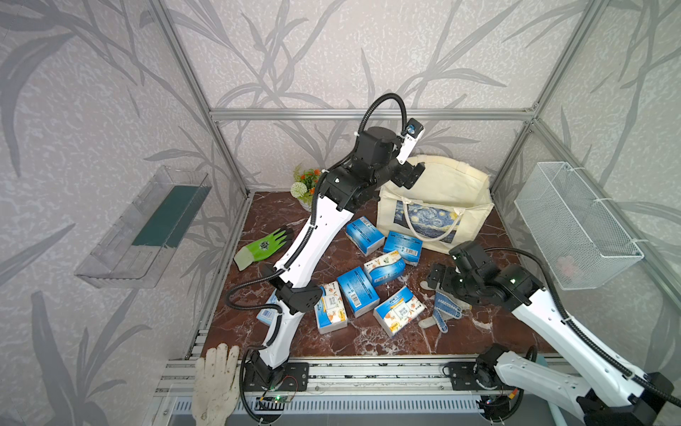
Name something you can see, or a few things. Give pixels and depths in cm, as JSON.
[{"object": "white wire mesh basket", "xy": [583, 241], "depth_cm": 63.7}, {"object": "green black work glove", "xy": [269, 246], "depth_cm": 102.2}]
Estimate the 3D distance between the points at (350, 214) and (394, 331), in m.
0.46
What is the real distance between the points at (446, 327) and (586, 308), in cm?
41.2
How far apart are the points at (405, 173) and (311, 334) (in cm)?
59.0
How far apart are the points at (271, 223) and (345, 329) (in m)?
0.55
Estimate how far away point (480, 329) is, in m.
0.84
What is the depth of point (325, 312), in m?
0.80
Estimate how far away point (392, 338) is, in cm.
81.5
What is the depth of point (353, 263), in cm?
99.3
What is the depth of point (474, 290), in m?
0.58
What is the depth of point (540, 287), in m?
0.48
